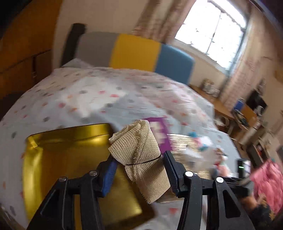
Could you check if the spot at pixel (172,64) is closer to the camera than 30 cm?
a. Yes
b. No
b. No
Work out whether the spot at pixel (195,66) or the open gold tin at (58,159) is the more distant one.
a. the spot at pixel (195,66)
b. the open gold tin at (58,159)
a. the spot at pixel (195,66)
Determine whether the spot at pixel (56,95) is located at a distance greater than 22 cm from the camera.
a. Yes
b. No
a. Yes
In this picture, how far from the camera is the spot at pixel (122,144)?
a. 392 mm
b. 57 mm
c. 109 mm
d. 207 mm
c. 109 mm
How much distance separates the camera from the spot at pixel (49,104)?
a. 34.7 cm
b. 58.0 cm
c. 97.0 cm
a. 34.7 cm
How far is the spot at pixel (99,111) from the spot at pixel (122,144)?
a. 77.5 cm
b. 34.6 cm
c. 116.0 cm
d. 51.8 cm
b. 34.6 cm
